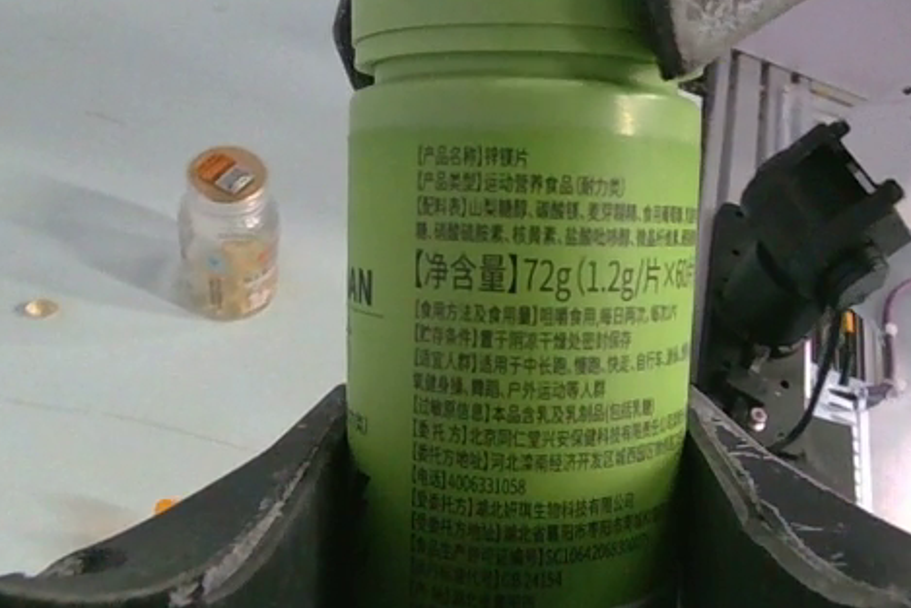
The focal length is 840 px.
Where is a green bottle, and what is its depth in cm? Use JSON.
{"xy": [525, 133], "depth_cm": 9.6}
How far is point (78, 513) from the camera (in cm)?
38.9
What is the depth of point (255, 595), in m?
0.08
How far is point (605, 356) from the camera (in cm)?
10.1
